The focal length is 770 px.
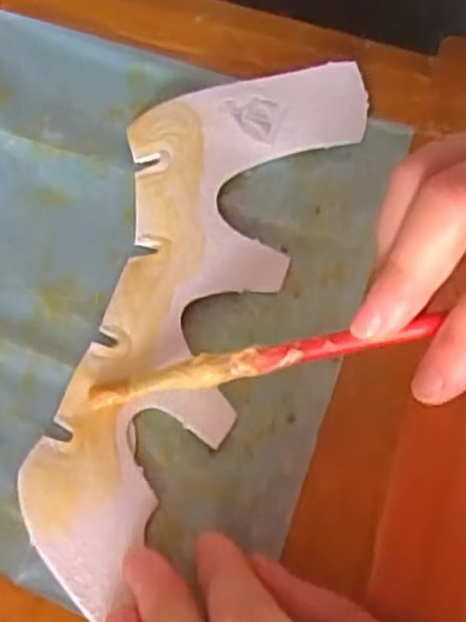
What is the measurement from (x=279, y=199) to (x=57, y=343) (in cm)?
9.7

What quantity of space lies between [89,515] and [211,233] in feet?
0.335

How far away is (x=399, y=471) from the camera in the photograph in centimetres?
24.4

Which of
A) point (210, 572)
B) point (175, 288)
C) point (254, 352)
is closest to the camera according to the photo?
point (210, 572)

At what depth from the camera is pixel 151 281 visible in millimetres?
266

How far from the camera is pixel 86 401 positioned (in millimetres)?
247

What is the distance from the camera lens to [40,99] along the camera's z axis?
30.1 cm

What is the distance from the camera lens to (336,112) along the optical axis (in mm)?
304

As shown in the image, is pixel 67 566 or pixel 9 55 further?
pixel 9 55

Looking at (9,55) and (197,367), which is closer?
(197,367)

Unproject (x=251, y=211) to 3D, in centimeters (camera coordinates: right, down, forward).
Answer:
(0.7, -3.7, 28.4)

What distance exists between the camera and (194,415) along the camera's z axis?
0.812 feet

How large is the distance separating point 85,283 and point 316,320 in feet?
0.266

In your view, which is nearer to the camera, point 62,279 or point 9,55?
point 62,279

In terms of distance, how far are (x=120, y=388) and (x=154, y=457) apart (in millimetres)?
23

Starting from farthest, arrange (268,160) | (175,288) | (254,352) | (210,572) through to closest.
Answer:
(268,160)
(175,288)
(254,352)
(210,572)

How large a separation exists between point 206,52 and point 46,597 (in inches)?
8.58

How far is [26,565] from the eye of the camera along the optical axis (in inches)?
9.02

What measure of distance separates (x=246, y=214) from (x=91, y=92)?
87 millimetres

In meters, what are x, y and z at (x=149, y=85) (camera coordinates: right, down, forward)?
(-0.034, -0.093, 0.310)

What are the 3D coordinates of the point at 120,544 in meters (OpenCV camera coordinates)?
(-0.033, 0.067, 0.230)

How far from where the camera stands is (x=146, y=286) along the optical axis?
0.870 feet

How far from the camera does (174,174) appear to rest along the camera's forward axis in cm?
28.3
